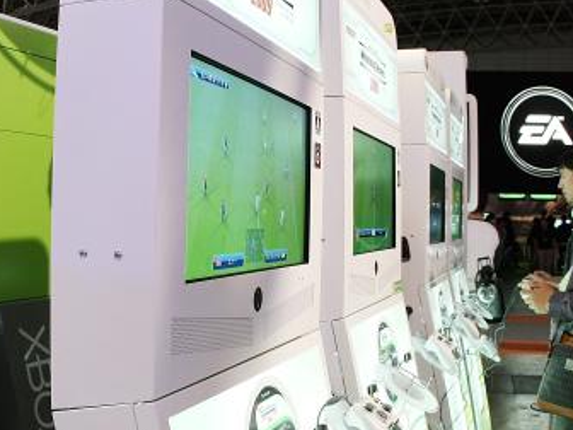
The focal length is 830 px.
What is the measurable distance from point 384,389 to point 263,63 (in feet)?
3.88

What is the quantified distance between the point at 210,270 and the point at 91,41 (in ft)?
1.39

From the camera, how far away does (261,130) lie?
1685mm

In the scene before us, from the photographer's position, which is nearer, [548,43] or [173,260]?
[173,260]

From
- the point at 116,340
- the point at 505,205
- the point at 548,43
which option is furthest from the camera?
the point at 548,43

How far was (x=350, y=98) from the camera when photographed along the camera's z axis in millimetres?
2366

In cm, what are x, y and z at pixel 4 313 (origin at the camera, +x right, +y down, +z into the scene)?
(-114, 39, 327)

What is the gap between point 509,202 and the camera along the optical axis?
14.8 m

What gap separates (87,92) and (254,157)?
46cm

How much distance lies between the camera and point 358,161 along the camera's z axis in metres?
2.50

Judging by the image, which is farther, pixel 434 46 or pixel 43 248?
pixel 434 46

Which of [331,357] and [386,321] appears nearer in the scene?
[331,357]

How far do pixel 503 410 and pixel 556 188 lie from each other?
633 cm

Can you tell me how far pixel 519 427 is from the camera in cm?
642

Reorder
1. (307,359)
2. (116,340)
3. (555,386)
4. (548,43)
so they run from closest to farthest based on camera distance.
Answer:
(116,340)
(307,359)
(555,386)
(548,43)

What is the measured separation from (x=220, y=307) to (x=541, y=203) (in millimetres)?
16129

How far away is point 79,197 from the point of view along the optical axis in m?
1.25

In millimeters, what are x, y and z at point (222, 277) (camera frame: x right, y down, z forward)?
(-113, 110, 1462)

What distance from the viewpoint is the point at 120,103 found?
1241 millimetres

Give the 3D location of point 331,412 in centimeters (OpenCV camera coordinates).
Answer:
(10, 45, 188)

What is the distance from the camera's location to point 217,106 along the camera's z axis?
57.3 inches

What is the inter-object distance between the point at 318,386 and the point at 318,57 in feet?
2.62

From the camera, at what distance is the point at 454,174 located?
534 centimetres
